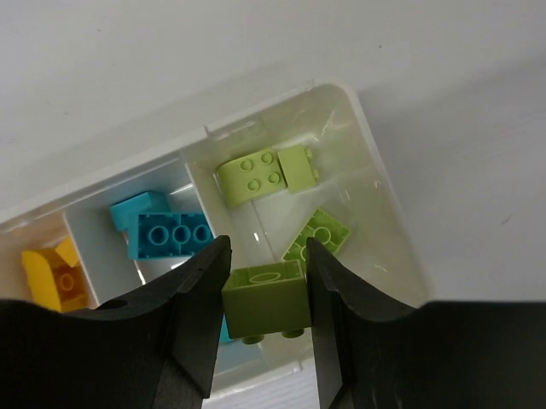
Input: Width of the pale lime green brick located at (300,176) please. Answer in a sentence.
Output: The true width of the pale lime green brick located at (300,176) is 0.020 metres.
Input: Measure the lime green lego located at (251,176) for me, longest side. Answer in a sentence.
Output: Along its longest axis, the lime green lego located at (251,176) measures 0.046 metres.
Input: How far is the pale lime green brick located at (300,176) from where the picture was taken? Answer in a sentence.
Output: The pale lime green brick located at (300,176) lies at roughly 0.241 metres from the camera.
Input: How much is the width of the lime green lego located at (251,176)? Answer in a sentence.
Output: To fit around the lime green lego located at (251,176), the fingers should spread 0.031 metres.
